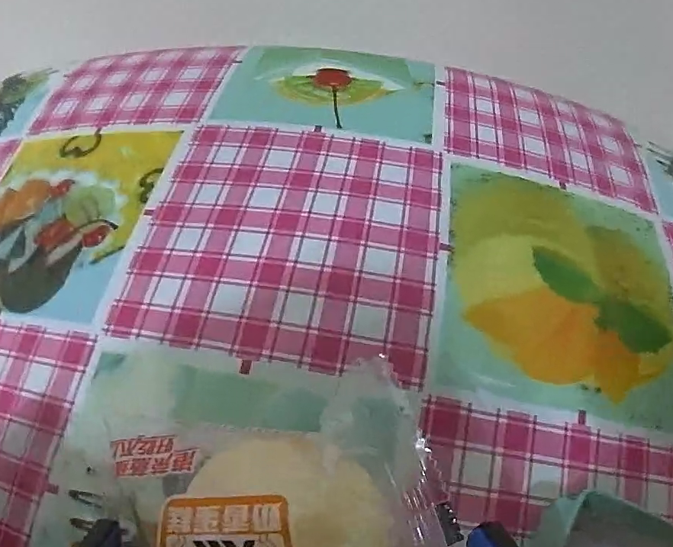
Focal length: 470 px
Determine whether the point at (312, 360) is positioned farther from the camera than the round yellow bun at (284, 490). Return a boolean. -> True
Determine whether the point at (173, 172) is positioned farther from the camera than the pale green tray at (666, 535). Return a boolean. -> True
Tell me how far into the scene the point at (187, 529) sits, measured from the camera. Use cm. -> 8.4 centimetres
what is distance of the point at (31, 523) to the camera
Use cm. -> 12.2 centimetres
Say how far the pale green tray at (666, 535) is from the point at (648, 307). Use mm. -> 105 millimetres
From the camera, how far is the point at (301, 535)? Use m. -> 0.086 metres
